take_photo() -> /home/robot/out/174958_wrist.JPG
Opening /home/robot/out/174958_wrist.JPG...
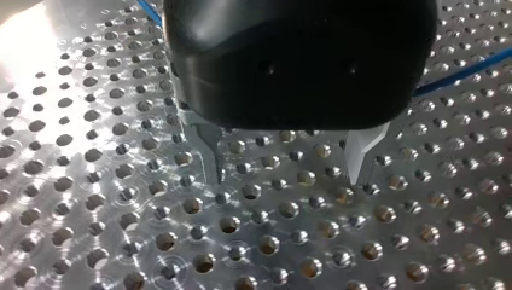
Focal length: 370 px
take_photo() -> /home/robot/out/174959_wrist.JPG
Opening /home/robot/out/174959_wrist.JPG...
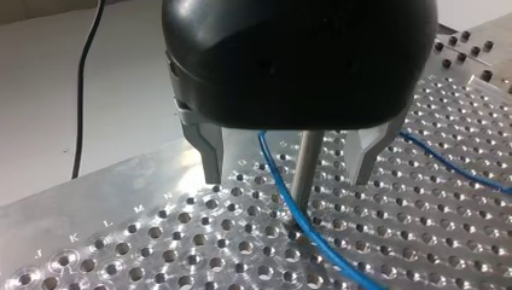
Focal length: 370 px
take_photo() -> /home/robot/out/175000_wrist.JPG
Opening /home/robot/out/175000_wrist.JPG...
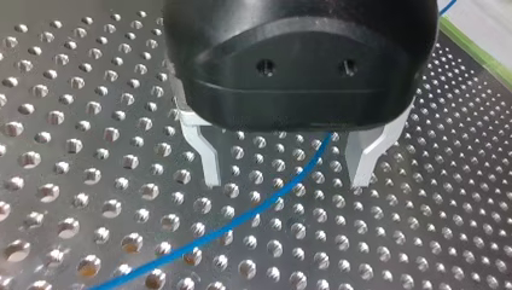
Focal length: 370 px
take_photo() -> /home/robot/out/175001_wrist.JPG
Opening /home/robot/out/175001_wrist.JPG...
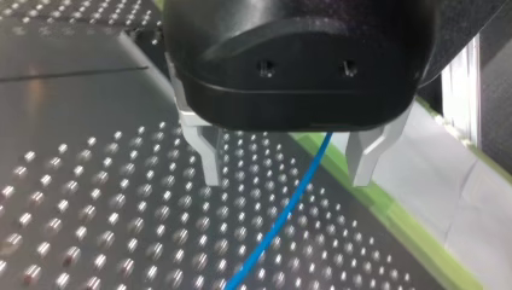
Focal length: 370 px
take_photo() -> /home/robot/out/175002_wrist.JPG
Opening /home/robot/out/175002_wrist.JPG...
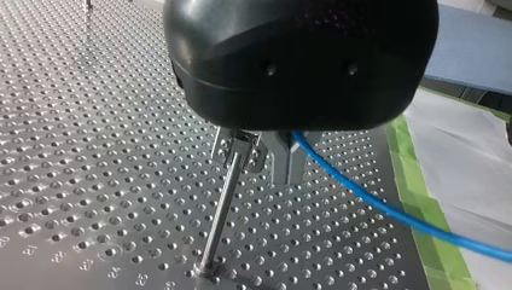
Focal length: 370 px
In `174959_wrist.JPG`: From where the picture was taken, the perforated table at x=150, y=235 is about 0.22 m away.
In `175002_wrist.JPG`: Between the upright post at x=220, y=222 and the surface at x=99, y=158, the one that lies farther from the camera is the surface at x=99, y=158.
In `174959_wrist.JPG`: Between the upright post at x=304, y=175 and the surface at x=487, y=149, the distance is 0.19 m.
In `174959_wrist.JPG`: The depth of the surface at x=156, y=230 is 0.23 m.
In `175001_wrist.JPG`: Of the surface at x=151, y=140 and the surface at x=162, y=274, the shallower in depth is the surface at x=162, y=274.
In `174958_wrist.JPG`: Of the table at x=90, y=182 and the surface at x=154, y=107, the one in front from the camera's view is the table at x=90, y=182.
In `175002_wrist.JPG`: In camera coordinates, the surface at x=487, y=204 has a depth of 0.48 m.
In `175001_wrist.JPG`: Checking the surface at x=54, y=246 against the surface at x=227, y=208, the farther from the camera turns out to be the surface at x=227, y=208.
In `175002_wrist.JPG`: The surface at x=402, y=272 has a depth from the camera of 0.33 m.
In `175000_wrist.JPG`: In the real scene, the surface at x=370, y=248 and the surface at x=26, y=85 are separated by 0.21 m, point to point.
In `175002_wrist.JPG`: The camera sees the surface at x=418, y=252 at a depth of 0.36 m.
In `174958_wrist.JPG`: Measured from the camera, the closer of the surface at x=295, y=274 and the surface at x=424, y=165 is the surface at x=295, y=274.
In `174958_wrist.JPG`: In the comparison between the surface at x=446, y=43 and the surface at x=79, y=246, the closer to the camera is the surface at x=79, y=246.
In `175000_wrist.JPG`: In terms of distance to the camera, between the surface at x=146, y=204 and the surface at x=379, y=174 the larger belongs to the surface at x=379, y=174.
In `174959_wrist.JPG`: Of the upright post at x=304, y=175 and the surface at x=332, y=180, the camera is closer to the upright post at x=304, y=175.
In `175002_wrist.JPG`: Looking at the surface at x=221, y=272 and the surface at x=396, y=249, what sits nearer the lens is the surface at x=221, y=272.
